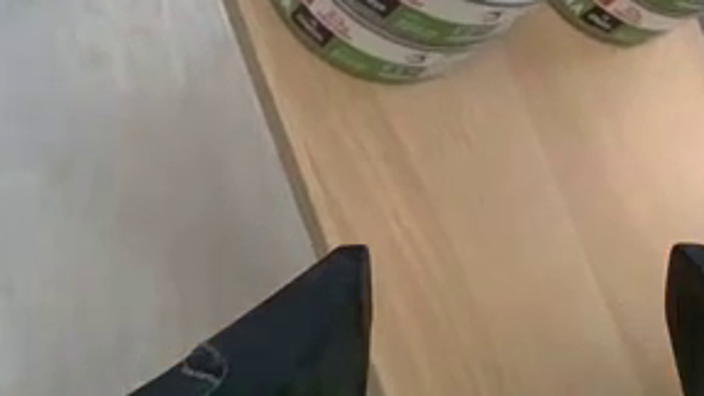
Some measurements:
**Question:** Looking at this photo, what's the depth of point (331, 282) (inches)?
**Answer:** 3.7

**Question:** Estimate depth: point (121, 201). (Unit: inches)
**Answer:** 14.4

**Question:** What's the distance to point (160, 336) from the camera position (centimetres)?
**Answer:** 36.0

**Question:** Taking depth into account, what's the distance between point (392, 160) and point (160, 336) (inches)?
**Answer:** 6.2

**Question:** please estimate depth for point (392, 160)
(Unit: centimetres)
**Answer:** 25.6

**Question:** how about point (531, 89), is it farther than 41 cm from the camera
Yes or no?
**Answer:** no

